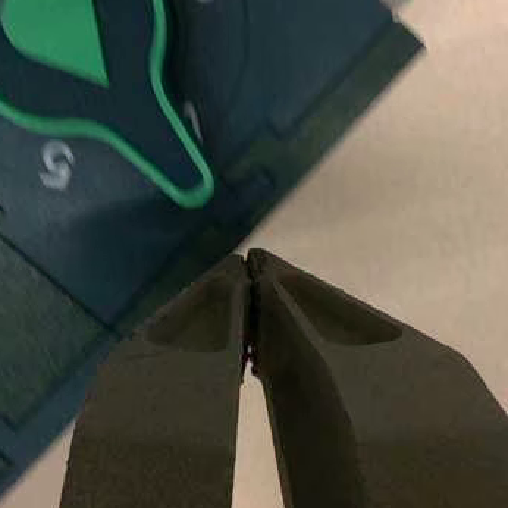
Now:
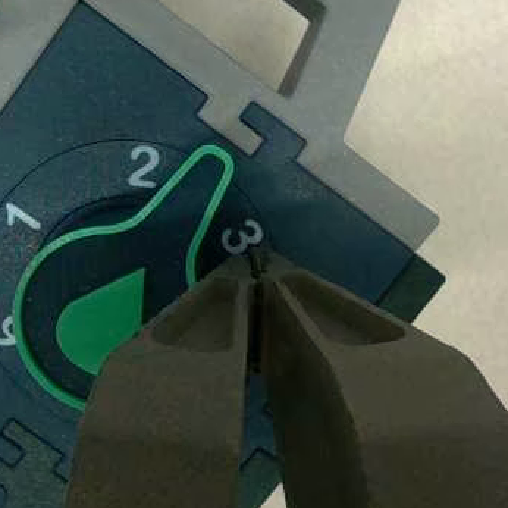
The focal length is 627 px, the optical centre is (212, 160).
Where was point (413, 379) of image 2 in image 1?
on the gripper
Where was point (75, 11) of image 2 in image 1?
out of view
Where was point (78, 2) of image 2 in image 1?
out of view
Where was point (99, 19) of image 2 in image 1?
out of view
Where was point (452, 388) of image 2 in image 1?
on the gripper
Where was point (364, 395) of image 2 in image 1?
on the gripper
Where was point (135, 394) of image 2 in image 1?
on the gripper
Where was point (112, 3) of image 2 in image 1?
out of view
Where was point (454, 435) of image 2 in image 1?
on the gripper
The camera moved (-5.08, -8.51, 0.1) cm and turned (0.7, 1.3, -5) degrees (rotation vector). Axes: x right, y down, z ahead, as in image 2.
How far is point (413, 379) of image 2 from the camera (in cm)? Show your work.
In image 1: it moves with the camera, so can't triangulate
Depth ≈ 7.8 cm
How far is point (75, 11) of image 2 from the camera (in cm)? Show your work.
In image 1: out of view, so can't triangulate
Depth ≈ 13.3 cm
